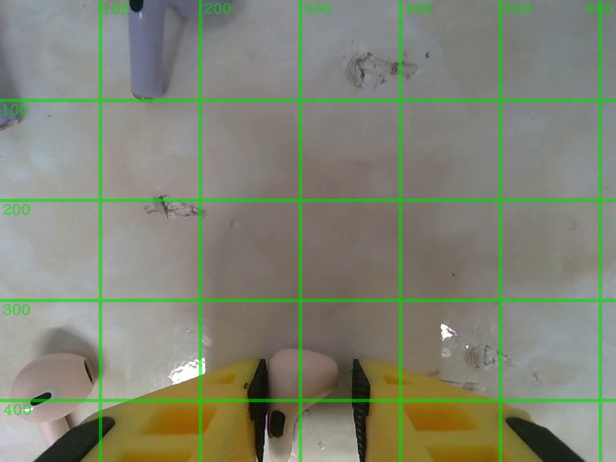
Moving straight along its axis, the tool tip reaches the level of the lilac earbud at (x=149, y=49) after 1.2 cm.
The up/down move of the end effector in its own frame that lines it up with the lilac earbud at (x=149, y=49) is 7.3 cm up.
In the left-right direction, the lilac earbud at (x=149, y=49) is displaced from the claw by 3.1 cm to the left.
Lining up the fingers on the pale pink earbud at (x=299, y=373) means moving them 0.3 cm to the left and 0.5 cm up.
